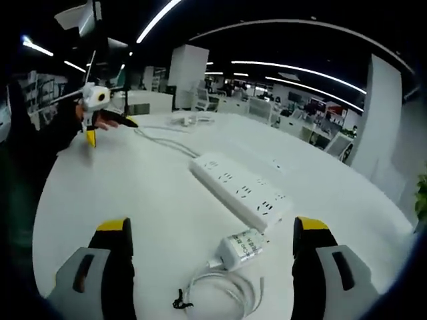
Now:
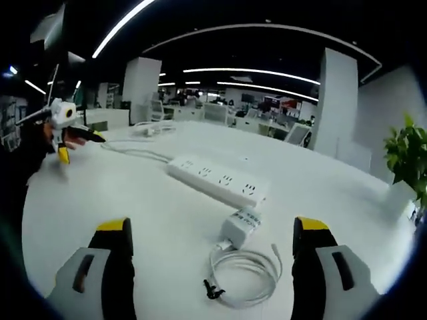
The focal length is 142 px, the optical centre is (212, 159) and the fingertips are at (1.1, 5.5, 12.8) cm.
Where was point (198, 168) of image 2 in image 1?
[220, 172]
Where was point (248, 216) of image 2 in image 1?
[248, 242]
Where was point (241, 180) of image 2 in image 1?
[260, 195]
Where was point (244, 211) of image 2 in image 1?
[247, 234]
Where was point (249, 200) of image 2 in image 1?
[260, 220]
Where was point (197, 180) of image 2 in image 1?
[215, 185]
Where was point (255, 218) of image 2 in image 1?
[254, 246]
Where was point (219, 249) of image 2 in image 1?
[207, 266]
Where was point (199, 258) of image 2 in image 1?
[191, 267]
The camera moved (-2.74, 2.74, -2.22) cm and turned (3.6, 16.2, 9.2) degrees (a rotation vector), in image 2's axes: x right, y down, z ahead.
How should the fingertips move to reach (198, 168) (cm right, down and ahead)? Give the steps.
Match in image 1: (220, 172)
Lens distortion: small
With the camera's turn undone = (220, 172) rotated by (-3.6, -16.2, -9.2) degrees = (182, 183)
Disparity in x = 182 - 198 = -16 px
Pixels from centre = 182 - 212 = -30 px
Depth = (focal length × move right - pixels from centre × move ahead) / disparity = (142 × (-2.74) - (-30) × (-2.22)) / (-16) = (-389.08 - 66.6) / (-16) = -455.68 / (-16) = 28.5 cm
Right of the camera = (x - centre x) × depth / focal length = (198 - 212) × 28.5 / 142 = -2.8 cm
Down from the camera = (y - centre y) × depth / focal length = (168 - 159) × 28.5 / 142 = 1.8 cm
Offset = (right, down, depth) - fingertips = (-2.8, 1.8, 28.5) - (1.1, 5.5, 12.8) = (-3.9, -3.7, 15.7) cm
Between the fingers? no
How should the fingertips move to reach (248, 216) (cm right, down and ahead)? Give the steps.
Match in image 1: (248, 242)
Lens distortion: too large to triangulate
Depth by eye ≈ 15.7 cm
Right of the camera ≈ 4.3 cm
Down from the camera ≈ 6.9 cm
Offset = (right, down, depth) - fingertips = (4.3, 6.9, 15.7) - (1.1, 5.5, 12.8) = (3.2, 1.4, 2.9) cm
Between the fingers? no
